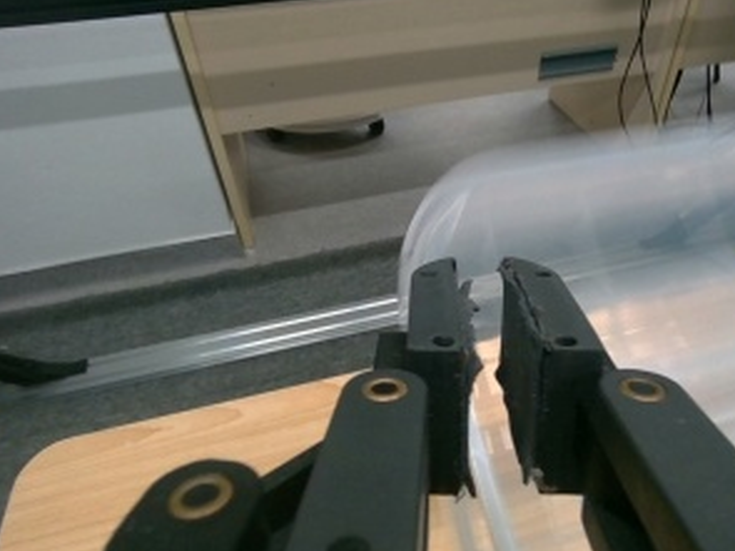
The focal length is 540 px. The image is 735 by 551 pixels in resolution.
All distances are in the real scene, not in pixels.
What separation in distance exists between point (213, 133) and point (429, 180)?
0.66m

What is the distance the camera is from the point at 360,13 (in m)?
1.15

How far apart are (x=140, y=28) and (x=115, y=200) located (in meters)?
0.39

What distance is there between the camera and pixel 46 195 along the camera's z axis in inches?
48.56

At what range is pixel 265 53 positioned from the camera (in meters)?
1.16

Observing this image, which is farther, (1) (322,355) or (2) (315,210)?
(2) (315,210)

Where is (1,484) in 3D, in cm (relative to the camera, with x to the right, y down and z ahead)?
(-63.6, 36.7, 101.6)

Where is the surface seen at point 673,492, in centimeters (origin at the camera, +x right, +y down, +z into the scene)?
(3.1, 2.2, 5.1)

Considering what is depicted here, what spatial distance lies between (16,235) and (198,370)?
20.60 inches

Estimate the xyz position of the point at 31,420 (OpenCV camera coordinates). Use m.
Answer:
(-0.643, 0.279, 1.112)

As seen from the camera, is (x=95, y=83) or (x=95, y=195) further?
(x=95, y=195)

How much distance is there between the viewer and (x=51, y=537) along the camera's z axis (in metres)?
0.32

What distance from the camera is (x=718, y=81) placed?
185.8cm

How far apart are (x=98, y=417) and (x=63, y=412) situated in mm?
73

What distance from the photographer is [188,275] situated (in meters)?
1.40

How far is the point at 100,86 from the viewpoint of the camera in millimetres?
1112

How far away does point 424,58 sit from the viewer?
123.5 cm

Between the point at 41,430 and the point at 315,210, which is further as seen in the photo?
the point at 315,210

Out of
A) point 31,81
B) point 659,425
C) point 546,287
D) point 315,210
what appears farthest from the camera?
point 315,210

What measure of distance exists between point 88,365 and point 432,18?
3.444ft

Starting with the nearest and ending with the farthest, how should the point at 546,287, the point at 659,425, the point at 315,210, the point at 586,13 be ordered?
1. the point at 659,425
2. the point at 546,287
3. the point at 586,13
4. the point at 315,210

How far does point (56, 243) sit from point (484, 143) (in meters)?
1.25

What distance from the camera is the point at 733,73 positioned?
1.89m
